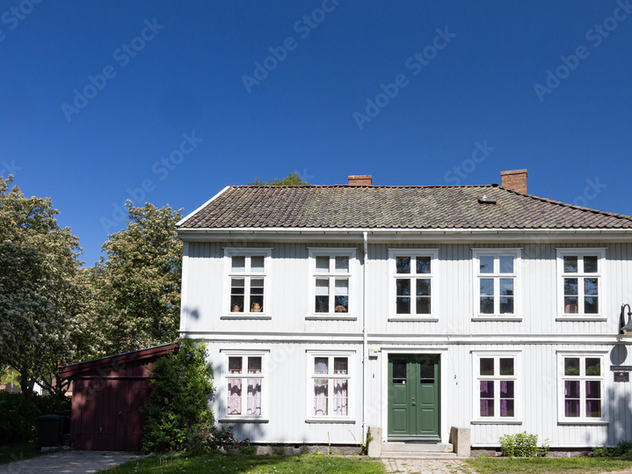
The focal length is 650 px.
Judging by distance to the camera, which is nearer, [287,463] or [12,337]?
[287,463]

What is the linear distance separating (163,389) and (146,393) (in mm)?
958

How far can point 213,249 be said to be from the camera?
18.8 meters

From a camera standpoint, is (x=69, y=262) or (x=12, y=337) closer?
(x=12, y=337)

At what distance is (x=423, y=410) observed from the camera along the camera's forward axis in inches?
708

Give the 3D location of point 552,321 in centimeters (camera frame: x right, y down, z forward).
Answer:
(650, 232, 1772)

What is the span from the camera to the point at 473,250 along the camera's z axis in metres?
18.2

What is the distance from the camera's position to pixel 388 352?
1806 cm

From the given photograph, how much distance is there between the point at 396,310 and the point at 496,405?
3.67m

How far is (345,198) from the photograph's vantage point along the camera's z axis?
21746mm

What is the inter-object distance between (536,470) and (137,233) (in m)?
26.1

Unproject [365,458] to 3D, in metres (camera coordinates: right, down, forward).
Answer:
(1.23, 5.51, 16.37)

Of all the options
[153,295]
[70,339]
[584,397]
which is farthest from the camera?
[153,295]

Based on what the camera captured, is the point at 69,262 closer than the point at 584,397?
No

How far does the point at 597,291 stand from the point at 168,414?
1220cm

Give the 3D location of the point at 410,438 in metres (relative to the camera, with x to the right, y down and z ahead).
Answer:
(2.59, 5.48, 17.84)

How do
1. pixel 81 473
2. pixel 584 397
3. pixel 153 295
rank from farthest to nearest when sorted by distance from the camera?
pixel 153 295 > pixel 584 397 > pixel 81 473

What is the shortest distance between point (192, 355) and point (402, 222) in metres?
6.93

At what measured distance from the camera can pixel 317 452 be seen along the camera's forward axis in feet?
57.5

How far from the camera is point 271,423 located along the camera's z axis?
1793cm

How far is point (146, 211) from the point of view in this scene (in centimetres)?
3609

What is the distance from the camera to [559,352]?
693 inches

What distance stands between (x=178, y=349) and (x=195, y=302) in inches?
54.3
